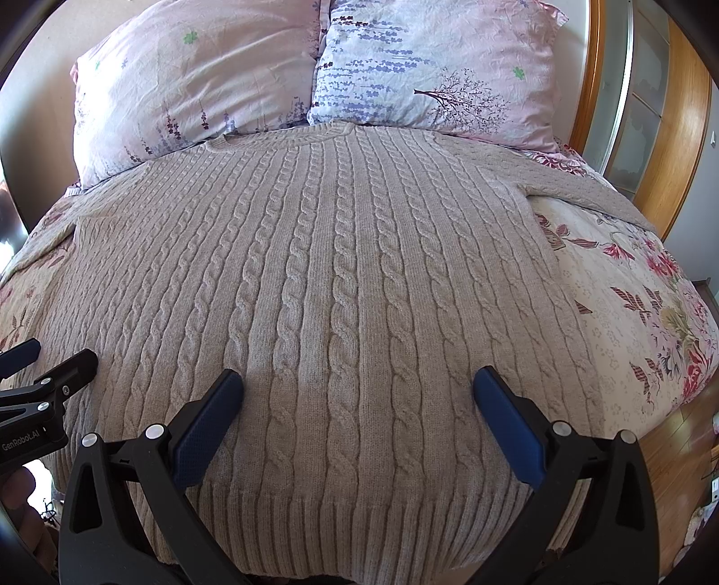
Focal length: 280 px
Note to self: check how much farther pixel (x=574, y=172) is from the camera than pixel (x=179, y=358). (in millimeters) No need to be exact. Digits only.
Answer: 196
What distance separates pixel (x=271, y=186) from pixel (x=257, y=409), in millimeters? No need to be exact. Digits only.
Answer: 189
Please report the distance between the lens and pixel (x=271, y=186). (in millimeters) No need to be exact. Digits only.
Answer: 223
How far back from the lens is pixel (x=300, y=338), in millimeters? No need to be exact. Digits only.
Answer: 122
